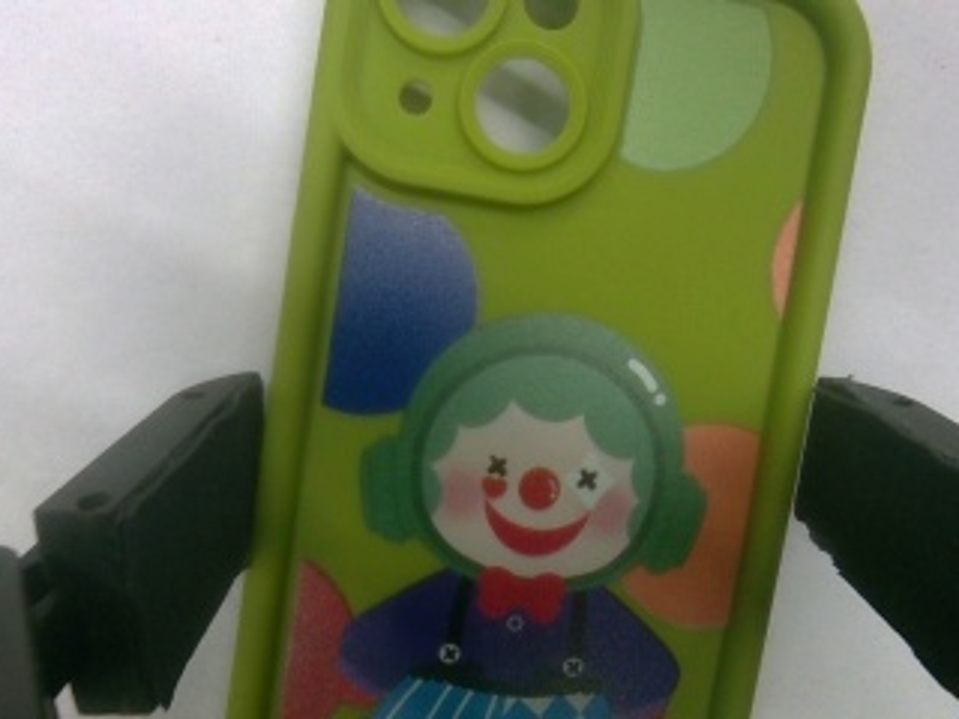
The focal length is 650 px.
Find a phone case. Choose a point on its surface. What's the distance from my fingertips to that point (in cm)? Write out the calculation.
Where the fingertips would meet: at (524, 397), depth ≈ 11.2 cm
Phone case: at (576, 172), depth ≈ 8.8 cm
Ahead = object depth - fingertip depth = 8.8 - 11.2 = -2.4 cm
Right of the fingertips ≈ 0.5 cm
Down from the fingertips ≈ -3.2 cm
Straight-line distance = √(ahead² + right² + down²) = √((-2.4)² + 0.5² + (-3.2)²) = 4.0 cm
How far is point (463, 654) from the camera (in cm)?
9.4
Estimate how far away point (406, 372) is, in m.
0.090
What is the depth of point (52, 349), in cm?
9.9
